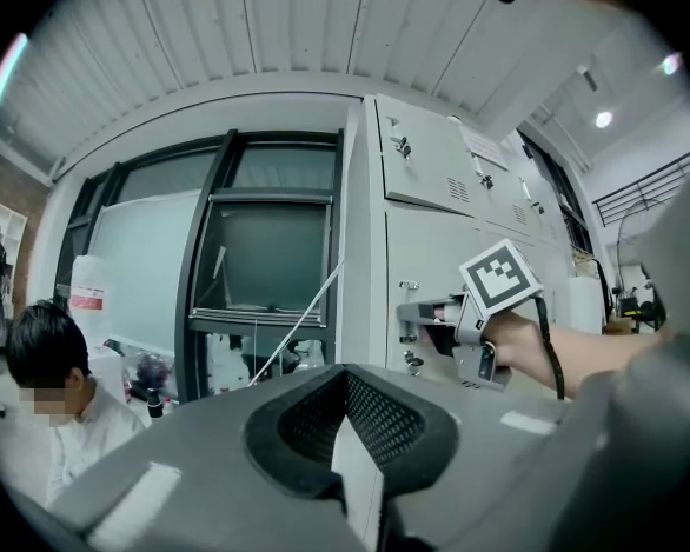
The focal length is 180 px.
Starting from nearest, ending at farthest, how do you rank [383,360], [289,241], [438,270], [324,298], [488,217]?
[383,360]
[438,270]
[488,217]
[324,298]
[289,241]

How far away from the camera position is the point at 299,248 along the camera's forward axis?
45.56 inches

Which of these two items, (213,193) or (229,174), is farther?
(229,174)

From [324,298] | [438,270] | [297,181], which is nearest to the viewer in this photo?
[438,270]

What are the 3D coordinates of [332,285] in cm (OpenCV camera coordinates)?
(-7.1, 5.3, 100.5)

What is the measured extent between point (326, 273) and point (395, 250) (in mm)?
786

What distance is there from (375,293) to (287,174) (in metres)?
1.390

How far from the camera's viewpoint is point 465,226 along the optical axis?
1.225 ft

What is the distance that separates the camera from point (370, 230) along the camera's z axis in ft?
1.117

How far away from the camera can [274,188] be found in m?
1.090

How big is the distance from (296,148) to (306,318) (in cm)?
141.4

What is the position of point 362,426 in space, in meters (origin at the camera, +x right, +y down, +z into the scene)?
(0.010, 0.088, 0.084)

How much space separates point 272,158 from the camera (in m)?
1.306

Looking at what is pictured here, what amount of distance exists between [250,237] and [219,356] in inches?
35.45

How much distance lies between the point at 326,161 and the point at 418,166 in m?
1.235

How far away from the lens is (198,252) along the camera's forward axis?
37.67 inches

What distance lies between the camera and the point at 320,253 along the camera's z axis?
3.815ft

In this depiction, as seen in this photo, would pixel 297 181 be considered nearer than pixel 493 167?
No

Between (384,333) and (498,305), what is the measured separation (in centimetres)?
19.2

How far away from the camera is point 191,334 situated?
0.885 metres

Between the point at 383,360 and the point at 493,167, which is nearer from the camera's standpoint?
the point at 383,360

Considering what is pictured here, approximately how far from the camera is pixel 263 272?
113.7 centimetres

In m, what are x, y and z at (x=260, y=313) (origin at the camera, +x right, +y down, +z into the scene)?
(-0.494, 0.219, 0.973)
